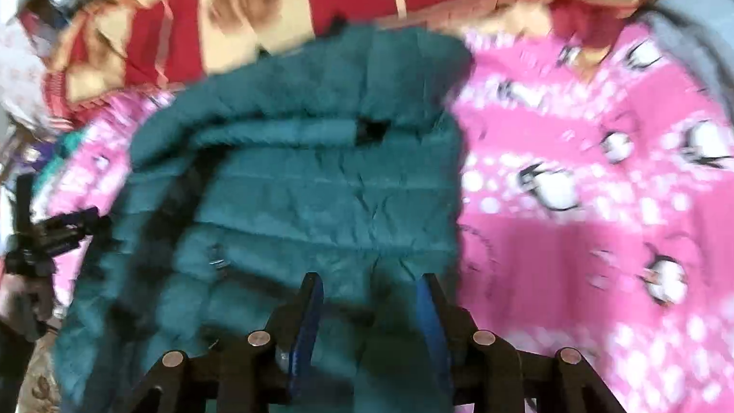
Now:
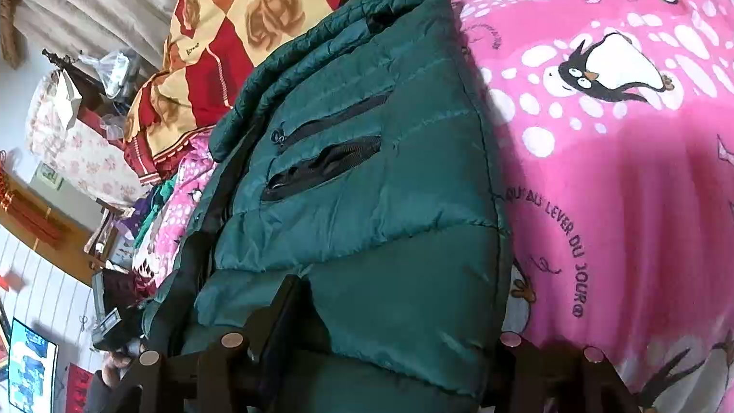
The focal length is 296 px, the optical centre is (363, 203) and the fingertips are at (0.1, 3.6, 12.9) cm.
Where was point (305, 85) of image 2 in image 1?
[257, 157]
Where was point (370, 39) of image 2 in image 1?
[353, 152]
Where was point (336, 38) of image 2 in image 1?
[311, 124]
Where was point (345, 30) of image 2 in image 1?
[326, 121]
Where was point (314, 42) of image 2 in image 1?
[282, 112]
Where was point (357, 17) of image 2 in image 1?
[348, 114]
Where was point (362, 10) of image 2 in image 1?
[358, 110]
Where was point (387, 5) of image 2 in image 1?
[389, 118]
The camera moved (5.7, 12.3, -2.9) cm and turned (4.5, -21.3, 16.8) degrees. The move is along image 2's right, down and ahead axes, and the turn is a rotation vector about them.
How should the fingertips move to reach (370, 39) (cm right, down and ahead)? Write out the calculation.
In image 1: (353, 152)
Lens distortion: too large to triangulate
Depth ~ 23.1 cm
Right of the camera ~ 0.7 cm
Down from the camera ~ -14.4 cm
From the fingertips = (right, down, depth) - fingertips = (0.7, -14.4, 23.1) - (0.1, 3.6, 12.9) = (0.6, -18.0, 10.2) cm
If I closed now, would that point be between the fingertips? no
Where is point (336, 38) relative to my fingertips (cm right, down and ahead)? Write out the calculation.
In image 1: (311, 124)
Lens distortion: too large to triangulate
Depth ~ 26.2 cm
Right of the camera ~ -2.7 cm
Down from the camera ~ -16.5 cm
From the fingertips = (right, down, depth) - fingertips = (-2.7, -16.5, 26.2) - (0.1, 3.6, 12.9) = (-2.8, -20.1, 13.3) cm
If I closed now, would that point be between the fingertips? no
